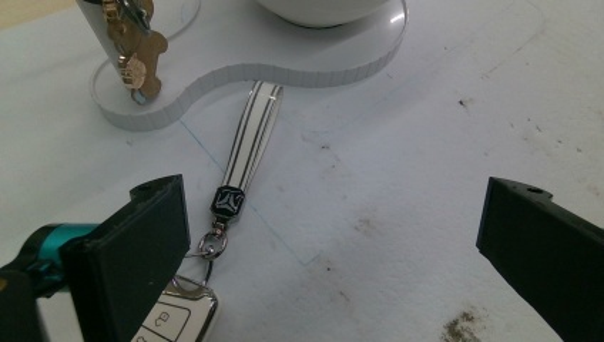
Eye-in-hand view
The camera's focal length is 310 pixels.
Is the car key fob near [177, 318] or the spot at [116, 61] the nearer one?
The car key fob near [177, 318] is closer to the camera.
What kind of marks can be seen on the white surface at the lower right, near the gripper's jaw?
There are dark, brownish smudges and specks of dirt.
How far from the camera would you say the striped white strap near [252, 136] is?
Approximately 0.179 metres.
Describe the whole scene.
A robot's black gripper jaws reach over a soiled white surface, with a car key on a striped strap lying toward the left. Behind it is a curved white platform with a ridged edge, holding the base of a white rounded object and a cylindrical item with a brown, bear-like figure.
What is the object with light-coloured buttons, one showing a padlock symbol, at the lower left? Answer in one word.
Key
